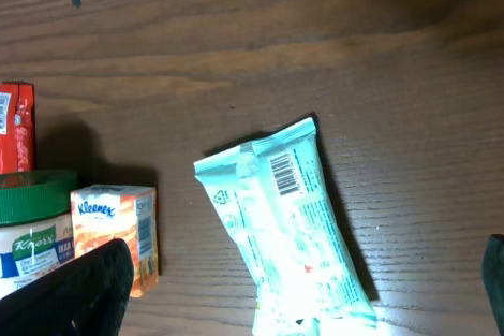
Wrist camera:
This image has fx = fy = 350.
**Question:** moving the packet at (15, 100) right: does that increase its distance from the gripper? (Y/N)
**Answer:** N

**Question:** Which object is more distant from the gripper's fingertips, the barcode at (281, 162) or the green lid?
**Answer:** the green lid

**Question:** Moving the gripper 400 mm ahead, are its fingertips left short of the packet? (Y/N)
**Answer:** N

